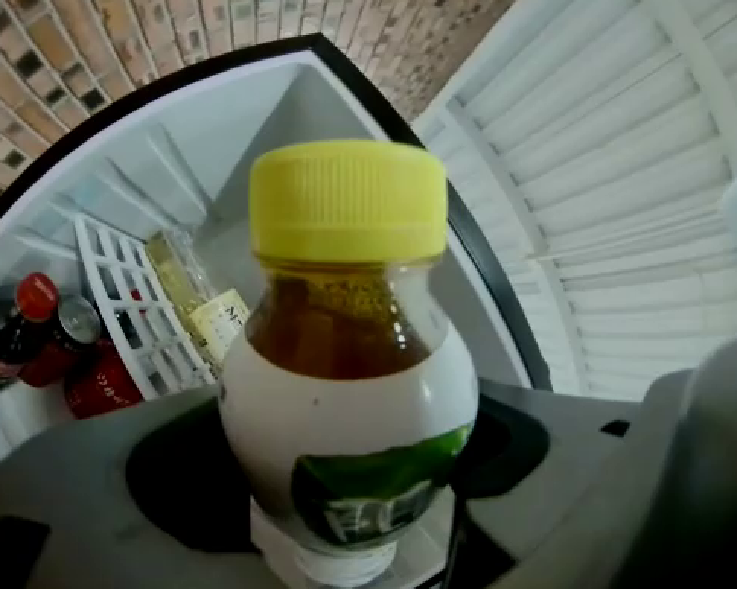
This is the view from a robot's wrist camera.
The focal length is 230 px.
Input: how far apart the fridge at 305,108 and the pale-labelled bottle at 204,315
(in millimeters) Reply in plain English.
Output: Going straight from the fridge at 305,108 to the pale-labelled bottle at 204,315 covers 198 mm.
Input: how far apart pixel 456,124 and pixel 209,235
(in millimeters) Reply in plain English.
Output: Going straight from pixel 456,124 to pixel 209,235 covers 1921 mm.
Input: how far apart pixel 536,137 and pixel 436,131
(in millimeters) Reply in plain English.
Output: Going straight from pixel 536,137 to pixel 436,131 covers 900 mm.
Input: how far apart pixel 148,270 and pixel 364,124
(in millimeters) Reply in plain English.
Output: Going straight from pixel 148,270 to pixel 364,124 covers 229 mm.
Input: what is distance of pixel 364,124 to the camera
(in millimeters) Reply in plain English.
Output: Along the camera's viewing axis, pixel 364,124 is 118 mm out.
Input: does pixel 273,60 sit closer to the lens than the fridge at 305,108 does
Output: yes
